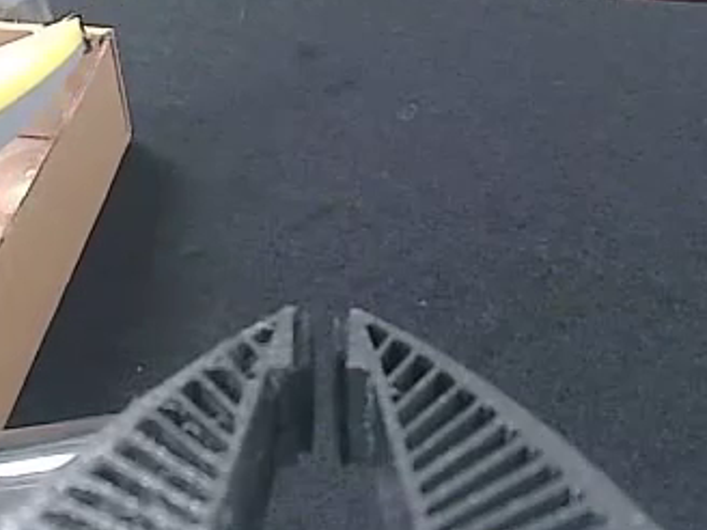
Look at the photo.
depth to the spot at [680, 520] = 26.0 cm
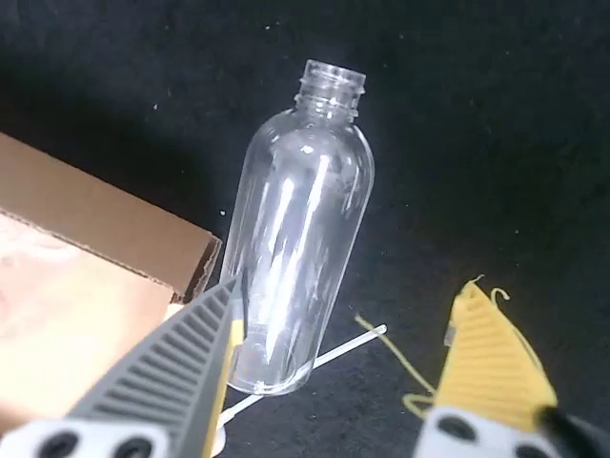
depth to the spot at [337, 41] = 15.2 cm
